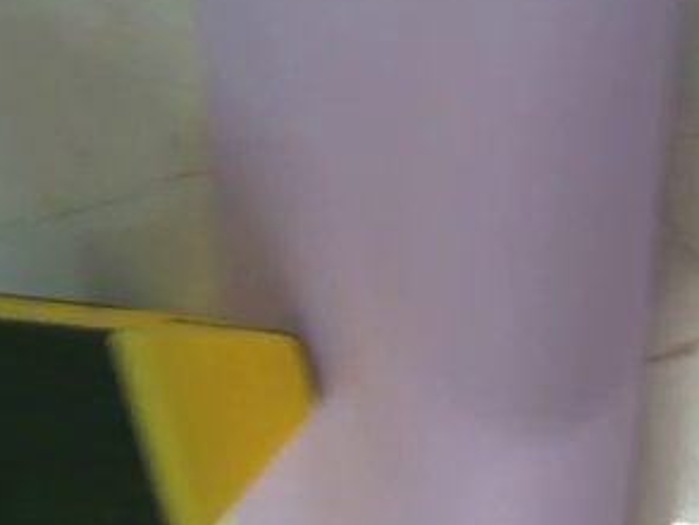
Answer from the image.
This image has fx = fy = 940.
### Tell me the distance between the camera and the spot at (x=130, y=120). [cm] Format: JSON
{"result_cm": 18.4}

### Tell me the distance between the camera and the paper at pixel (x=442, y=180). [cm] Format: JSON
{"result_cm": 14.9}

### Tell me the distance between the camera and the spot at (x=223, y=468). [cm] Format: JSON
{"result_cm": 14.6}

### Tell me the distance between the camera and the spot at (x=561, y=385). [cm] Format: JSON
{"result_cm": 14.4}

